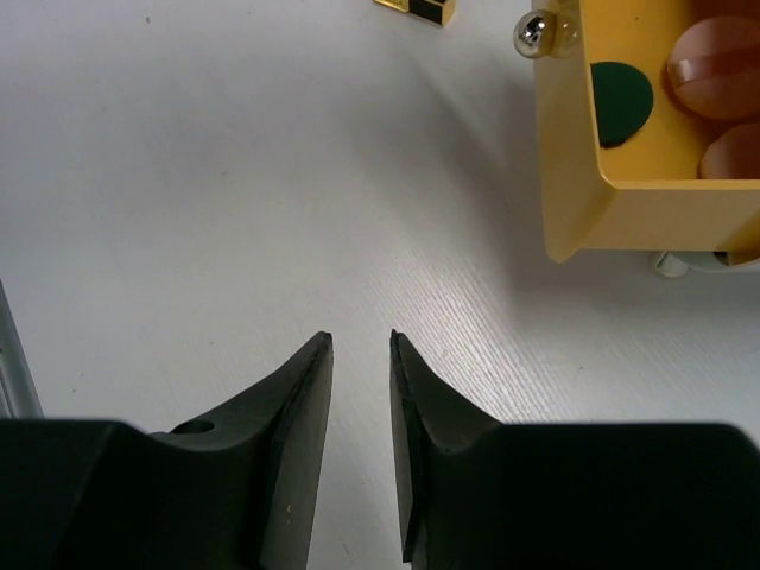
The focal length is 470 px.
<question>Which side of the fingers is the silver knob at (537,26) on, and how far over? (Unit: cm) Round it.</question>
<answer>It's 8 centimeters right.</answer>
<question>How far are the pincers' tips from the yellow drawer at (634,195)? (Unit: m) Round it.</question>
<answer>Something like 0.12 meters.</answer>
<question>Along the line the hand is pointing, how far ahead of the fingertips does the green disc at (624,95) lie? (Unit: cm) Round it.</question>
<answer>Approx. 16 centimeters.</answer>
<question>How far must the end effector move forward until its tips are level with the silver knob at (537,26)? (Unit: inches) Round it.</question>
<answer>7 inches forward.</answer>
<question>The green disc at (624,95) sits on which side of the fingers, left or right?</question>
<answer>That's right.</answer>
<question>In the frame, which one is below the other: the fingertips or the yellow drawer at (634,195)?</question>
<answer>In the frame, the fingertips are below the yellow drawer at (634,195).</answer>
